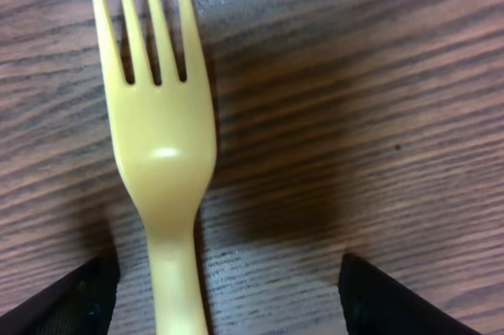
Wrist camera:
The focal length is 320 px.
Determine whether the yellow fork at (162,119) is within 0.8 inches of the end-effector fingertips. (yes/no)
no

